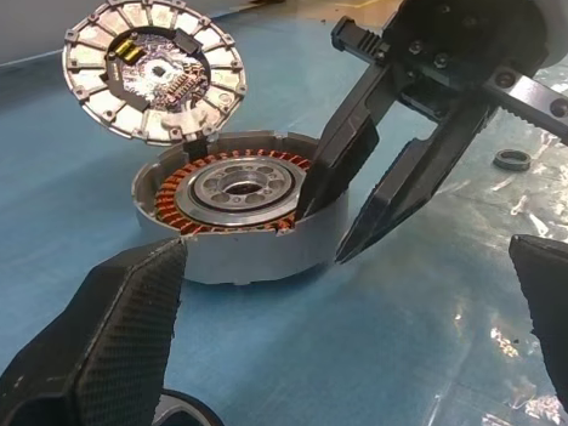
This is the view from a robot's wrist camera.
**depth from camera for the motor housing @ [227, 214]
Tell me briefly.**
Looks like 20.2cm.

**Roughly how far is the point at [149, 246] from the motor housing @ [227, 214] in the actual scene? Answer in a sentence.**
My estimate is 10.9cm.

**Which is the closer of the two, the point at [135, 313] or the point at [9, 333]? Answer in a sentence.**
The nearer one is the point at [135, 313].

